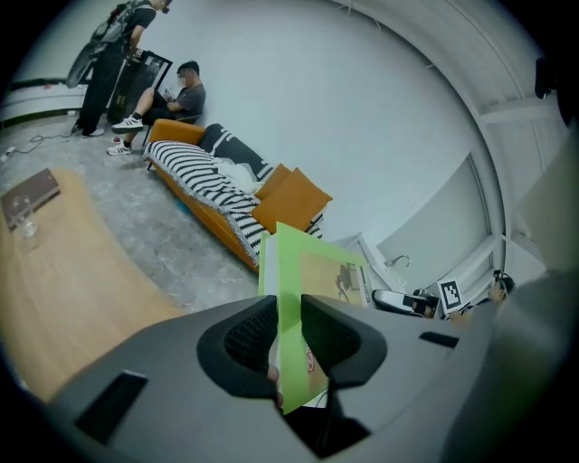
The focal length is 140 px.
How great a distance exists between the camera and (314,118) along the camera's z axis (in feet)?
3.481

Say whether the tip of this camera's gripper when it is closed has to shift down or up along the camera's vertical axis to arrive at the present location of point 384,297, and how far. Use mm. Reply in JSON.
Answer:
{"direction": "down", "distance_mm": 76}

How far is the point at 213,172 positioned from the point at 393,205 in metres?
1.715

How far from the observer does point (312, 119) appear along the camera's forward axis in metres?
1.068

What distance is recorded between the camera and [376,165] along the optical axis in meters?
1.088

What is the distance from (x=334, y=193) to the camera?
1.279 m

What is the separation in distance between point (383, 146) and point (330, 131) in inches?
20.21

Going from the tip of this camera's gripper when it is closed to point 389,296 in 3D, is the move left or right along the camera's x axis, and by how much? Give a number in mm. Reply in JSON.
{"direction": "right", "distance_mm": 184}

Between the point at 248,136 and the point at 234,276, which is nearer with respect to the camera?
the point at 234,276

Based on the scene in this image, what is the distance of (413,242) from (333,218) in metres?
0.971

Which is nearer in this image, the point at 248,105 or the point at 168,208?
the point at 168,208

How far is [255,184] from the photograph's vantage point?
4.029ft

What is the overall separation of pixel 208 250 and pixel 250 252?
16.16 inches

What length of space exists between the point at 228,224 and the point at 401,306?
899 millimetres

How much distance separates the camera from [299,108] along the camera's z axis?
1.050 metres

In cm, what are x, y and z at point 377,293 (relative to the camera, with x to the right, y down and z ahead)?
(17.3, 12.3, 22.2)

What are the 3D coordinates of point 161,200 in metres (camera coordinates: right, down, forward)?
(-1.098, -0.256, 0.931)

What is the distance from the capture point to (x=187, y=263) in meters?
0.813

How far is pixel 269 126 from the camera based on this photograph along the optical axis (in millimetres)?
1169

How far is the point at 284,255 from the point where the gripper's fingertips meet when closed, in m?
0.034

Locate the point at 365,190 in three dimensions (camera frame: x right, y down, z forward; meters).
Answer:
(0.756, -0.381, 1.194)

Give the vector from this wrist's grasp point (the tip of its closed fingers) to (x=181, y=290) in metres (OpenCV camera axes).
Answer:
(-0.658, 0.322, 0.565)

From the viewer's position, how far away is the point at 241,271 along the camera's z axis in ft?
3.529

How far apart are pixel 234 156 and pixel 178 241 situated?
3.151ft
